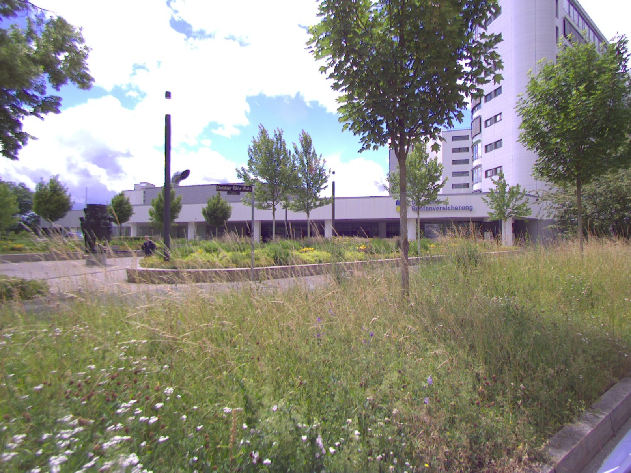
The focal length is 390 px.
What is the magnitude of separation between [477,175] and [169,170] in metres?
49.0

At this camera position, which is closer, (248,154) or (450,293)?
(450,293)

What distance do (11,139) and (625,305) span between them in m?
14.4

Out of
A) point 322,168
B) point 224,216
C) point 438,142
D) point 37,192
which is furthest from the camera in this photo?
point 224,216

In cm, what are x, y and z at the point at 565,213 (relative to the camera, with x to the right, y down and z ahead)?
(1228, -107, 1870)

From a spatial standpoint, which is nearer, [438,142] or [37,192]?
[438,142]

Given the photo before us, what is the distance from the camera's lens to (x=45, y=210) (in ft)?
104

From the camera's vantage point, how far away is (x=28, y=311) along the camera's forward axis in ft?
18.7

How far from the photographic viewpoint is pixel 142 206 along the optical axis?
5537cm

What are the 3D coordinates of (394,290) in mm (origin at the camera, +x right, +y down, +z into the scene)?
(1409, 911, 6869)

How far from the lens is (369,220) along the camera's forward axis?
51.0m

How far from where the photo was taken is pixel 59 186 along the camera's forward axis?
32240 millimetres

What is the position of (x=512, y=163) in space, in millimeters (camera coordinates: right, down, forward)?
(23728, -8487, 46197)

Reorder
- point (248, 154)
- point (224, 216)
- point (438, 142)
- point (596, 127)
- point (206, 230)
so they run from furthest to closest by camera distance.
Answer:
point (206, 230) → point (224, 216) → point (248, 154) → point (596, 127) → point (438, 142)

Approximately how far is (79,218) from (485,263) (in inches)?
885

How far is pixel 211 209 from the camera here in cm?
4189

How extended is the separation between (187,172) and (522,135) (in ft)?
204

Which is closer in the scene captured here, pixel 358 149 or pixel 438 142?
pixel 438 142

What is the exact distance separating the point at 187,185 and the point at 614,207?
5773 centimetres

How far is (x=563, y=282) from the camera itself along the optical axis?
6735mm

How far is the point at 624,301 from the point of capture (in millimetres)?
5936

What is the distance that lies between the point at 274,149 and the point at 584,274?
15.9 metres

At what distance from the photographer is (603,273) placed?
251 inches
